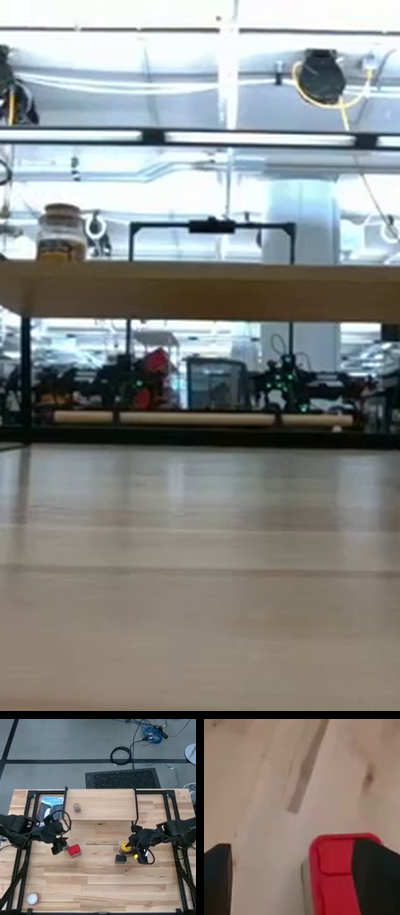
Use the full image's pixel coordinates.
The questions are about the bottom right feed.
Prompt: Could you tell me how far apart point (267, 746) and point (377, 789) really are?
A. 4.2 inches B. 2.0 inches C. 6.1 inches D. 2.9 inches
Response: A.

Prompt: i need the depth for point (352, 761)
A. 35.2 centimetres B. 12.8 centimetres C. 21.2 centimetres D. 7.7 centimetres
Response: A.

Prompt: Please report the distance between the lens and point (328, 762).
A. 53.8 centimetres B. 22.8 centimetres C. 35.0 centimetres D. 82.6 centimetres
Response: C.

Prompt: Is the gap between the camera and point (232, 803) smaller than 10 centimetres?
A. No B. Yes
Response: A.

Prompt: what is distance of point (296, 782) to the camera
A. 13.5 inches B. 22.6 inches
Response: A.

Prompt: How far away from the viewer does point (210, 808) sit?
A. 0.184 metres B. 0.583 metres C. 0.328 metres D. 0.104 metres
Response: C.

